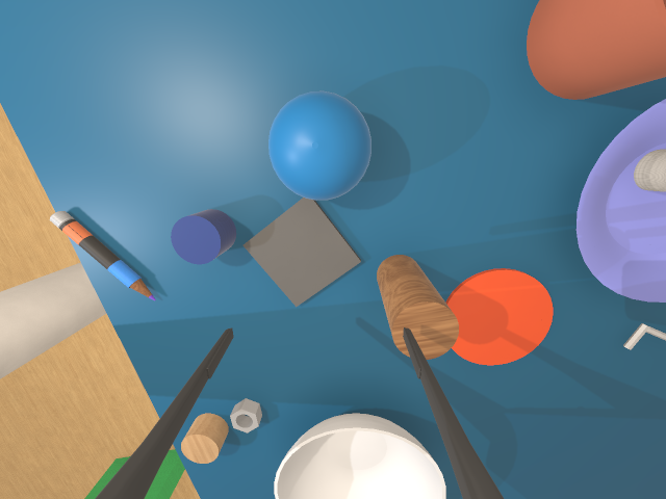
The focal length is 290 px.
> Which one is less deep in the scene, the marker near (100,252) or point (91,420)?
the marker near (100,252)
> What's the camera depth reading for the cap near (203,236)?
212 mm
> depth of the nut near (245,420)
292 mm
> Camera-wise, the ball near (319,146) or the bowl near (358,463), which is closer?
the ball
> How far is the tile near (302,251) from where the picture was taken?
239 mm
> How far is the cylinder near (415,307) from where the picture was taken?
160 mm
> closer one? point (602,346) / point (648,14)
point (648,14)
